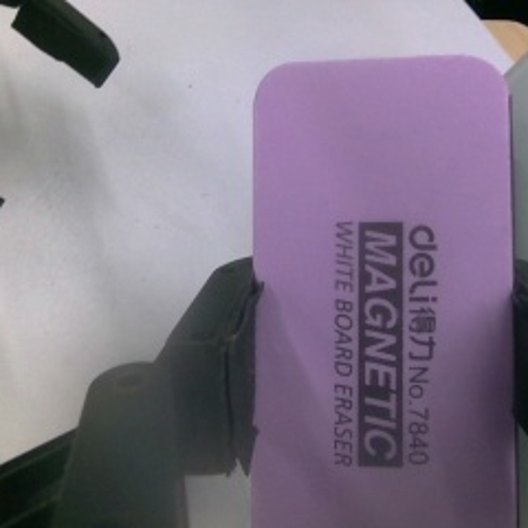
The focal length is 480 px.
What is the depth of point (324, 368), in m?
0.089
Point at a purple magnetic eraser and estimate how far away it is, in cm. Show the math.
Pixel: (386, 425)
Opposite edges: (265, 292), (509, 292)
Apparent size = 509 - 265 = 244 px
True size ≈ 4.5 cm
Depth = focal length * true size / apparent size = 480 * 4.5 / 244 = 8.9 cm
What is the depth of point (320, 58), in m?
0.342
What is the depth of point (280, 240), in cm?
9.1
